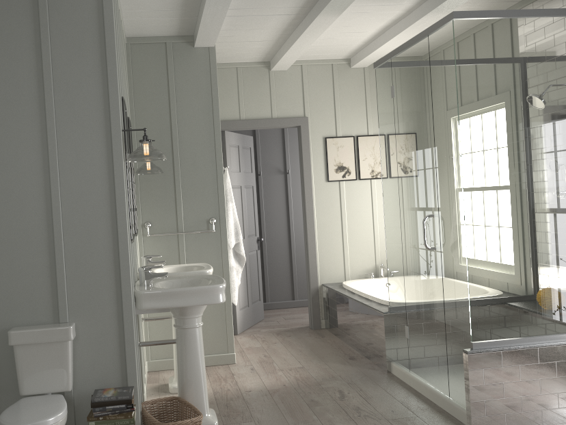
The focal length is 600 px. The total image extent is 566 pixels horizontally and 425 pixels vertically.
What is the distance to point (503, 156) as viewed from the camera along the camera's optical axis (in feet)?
11.7

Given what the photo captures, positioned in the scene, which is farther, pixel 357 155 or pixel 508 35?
pixel 357 155

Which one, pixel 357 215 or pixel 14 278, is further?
pixel 357 215

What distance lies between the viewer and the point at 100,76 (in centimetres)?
318

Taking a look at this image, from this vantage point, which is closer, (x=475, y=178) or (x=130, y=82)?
(x=475, y=178)

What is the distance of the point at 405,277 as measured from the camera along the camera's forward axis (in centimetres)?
438

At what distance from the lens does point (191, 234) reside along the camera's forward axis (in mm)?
5040

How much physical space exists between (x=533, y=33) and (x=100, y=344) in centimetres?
300

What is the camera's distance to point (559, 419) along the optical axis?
3607 millimetres

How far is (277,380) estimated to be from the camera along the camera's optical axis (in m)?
4.62

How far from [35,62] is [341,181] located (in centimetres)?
381

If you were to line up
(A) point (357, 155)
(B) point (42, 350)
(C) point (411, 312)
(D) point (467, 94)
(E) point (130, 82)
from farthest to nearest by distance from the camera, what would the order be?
1. (A) point (357, 155)
2. (E) point (130, 82)
3. (C) point (411, 312)
4. (D) point (467, 94)
5. (B) point (42, 350)

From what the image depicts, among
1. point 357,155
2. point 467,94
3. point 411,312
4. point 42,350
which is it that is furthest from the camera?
point 357,155

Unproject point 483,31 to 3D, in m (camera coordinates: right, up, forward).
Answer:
(1.13, 1.02, 3.54)

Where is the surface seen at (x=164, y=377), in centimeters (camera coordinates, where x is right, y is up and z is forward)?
(-95, -132, 479)

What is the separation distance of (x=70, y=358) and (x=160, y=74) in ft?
8.88

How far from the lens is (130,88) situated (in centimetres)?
491

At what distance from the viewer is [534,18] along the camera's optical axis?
142 inches

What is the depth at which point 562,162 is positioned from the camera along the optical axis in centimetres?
365

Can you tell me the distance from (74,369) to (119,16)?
2.36 metres

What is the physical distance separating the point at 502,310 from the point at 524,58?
1439 millimetres

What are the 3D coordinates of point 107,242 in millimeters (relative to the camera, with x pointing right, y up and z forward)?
(-946, -163, 3193)

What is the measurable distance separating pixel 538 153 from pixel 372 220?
2.92m
